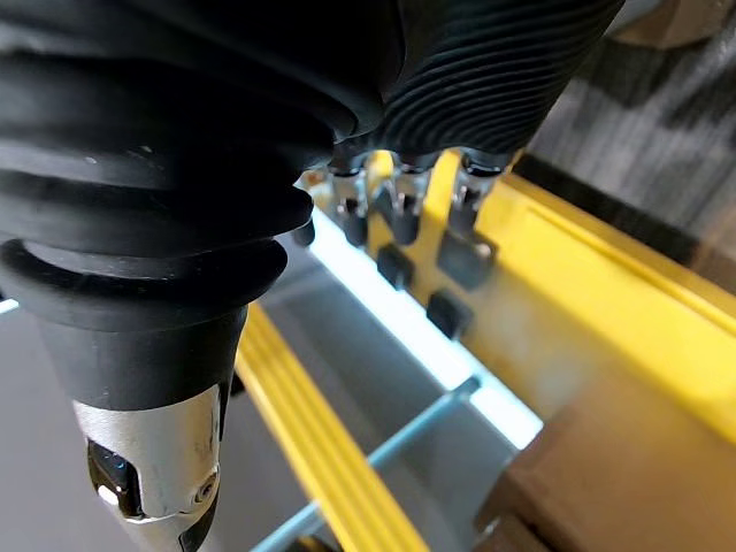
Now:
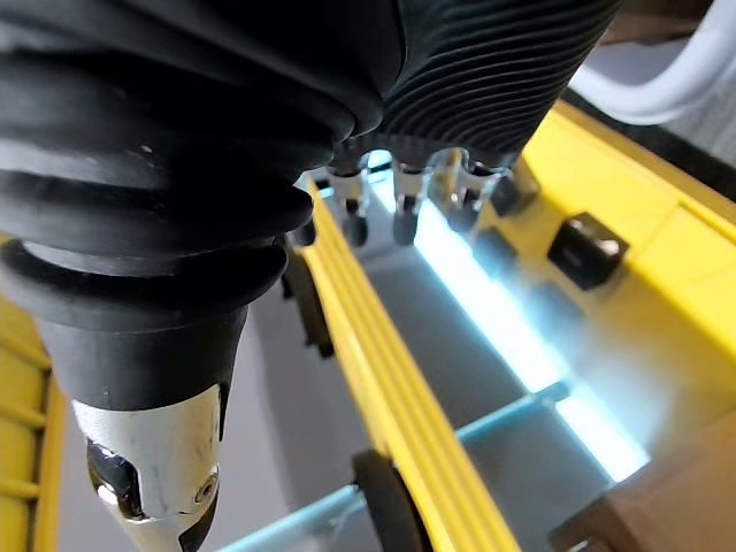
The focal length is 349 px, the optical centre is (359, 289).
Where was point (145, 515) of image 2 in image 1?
on the gripper
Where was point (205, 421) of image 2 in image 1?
on the gripper
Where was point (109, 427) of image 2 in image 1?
on the gripper
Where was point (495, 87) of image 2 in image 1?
on the gripper
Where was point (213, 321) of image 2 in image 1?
on the gripper
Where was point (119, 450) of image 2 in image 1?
on the gripper
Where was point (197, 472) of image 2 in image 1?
on the gripper
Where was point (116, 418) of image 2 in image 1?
on the gripper
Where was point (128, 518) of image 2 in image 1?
on the gripper
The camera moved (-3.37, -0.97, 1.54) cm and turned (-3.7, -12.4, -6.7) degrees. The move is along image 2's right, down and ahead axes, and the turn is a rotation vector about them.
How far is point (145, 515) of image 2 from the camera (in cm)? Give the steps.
Match in image 1: it moves with the camera, so can't triangulate
Estimated depth: about 7.7 cm
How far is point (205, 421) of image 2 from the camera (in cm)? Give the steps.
Match in image 1: it moves with the camera, so can't triangulate
Estimated depth: about 7.5 cm
